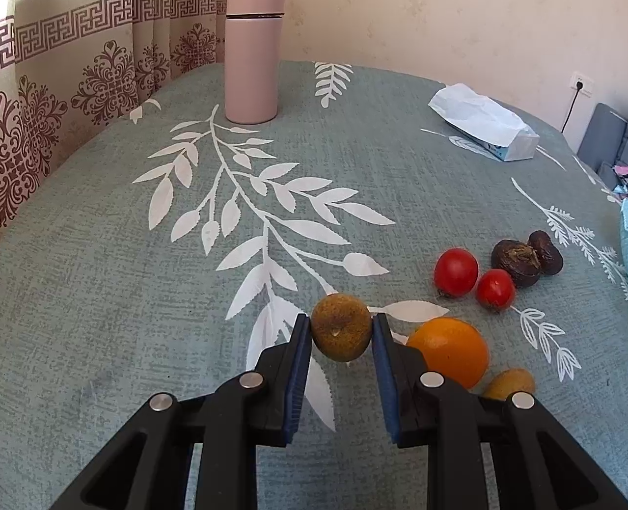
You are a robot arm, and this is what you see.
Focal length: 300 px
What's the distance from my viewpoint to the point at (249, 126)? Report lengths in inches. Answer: Roughly 12.2 in.
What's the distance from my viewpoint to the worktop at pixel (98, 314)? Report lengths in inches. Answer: Roughly 5.4 in.
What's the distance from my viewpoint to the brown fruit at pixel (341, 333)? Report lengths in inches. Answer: Roughly 4.3 in.
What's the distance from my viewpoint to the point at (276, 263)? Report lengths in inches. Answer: Roughly 7.2 in.
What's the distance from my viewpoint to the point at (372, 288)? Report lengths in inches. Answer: Roughly 6.9 in.
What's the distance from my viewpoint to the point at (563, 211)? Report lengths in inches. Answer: Roughly 10.3 in.
